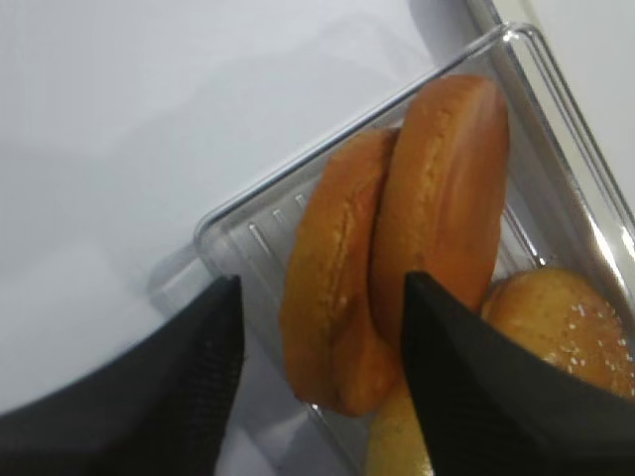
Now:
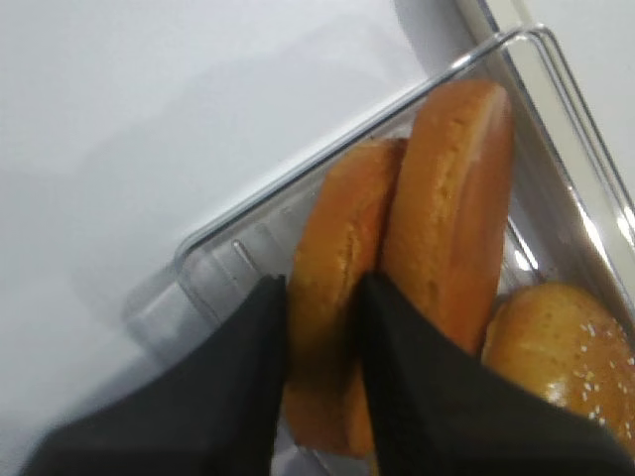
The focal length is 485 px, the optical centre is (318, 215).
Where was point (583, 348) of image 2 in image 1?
[572, 326]
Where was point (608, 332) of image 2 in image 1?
[599, 314]
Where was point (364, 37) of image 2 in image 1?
[373, 34]
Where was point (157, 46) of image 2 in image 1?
[182, 42]
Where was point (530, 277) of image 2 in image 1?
[529, 262]
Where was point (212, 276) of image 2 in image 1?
[229, 254]
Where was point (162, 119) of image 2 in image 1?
[185, 109]
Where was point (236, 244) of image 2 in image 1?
[251, 225]
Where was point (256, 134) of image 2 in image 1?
[271, 124]
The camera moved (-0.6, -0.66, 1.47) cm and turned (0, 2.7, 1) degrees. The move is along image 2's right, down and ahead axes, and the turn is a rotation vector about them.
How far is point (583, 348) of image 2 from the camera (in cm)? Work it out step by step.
In image 1: (572, 326)
Lens distortion: small
Corrected for the turn = (572, 326) rotated by (0, -2.7, -1) degrees = (545, 319)
Disparity in x = 545 - 583 = -38 px
Pixels from centre = 545 - 318 = 227 px
Depth = (focal length · move right - pixels from centre · move ahead) / disparity = (485 · (-0.6) - 227 · 1.47) / (-38) = (-291 - 333.69) / (-38) = -624.69 / (-38) = 16.4 cm
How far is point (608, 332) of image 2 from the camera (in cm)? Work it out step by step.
In image 1: (599, 314)
Lens distortion: small
Corrected for the turn = (599, 314) rotated by (0, -2.7, -1) degrees = (571, 307)
Disparity in x = 571 - 608 = -37 px
Pixels from centre = 571 - 318 = 253 px
Depth = (focal length · move right - pixels from centre · move ahead) / disparity = (485 · (-0.6) - 253 · 1.47) / (-37) = (-291 - 371.91) / (-37) = -662.91 / (-37) = 17.9 cm
